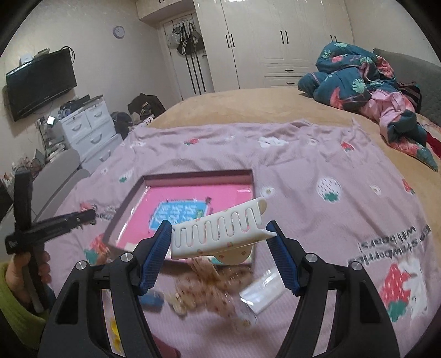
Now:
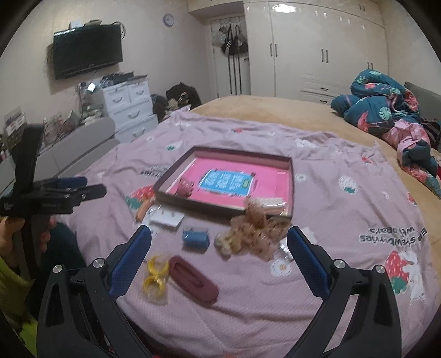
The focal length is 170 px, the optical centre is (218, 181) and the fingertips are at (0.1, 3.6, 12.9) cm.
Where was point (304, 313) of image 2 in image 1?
out of view
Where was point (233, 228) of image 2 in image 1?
[181, 286]
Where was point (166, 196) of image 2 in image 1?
[116, 247]
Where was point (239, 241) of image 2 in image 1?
[191, 299]
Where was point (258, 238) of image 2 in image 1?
[211, 296]
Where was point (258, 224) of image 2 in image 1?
[209, 280]
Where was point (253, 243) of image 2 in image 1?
[207, 301]
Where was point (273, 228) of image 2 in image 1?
[229, 281]
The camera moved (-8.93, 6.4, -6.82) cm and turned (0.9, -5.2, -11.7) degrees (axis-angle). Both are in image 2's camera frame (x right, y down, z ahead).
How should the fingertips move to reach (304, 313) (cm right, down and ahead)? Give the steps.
Match in image 1: out of view, so can't triangulate
Estimated depth ≈ 15.6 cm
Right of the camera ≈ 11.8 cm
Down from the camera ≈ 18.3 cm
From the fingertips = (right, down, depth) - fingertips = (11.8, 18.3, 15.6) - (0.1, 3.6, 12.9) = (11.7, 14.7, 2.7) cm
Between the fingers? no
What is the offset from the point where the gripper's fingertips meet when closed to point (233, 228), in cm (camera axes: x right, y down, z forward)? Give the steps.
Match in image 1: (181, 286)
Lens distortion: too large to triangulate
Estimated depth ≈ 26.1 cm
Right of the camera ≈ 2.3 cm
Down from the camera ≈ 7.4 cm
From the fingertips = (right, down, depth) - fingertips = (2.3, 7.4, 26.1) - (0.1, 3.6, 12.9) = (2.2, 3.8, 13.2) cm
Between the fingers? no
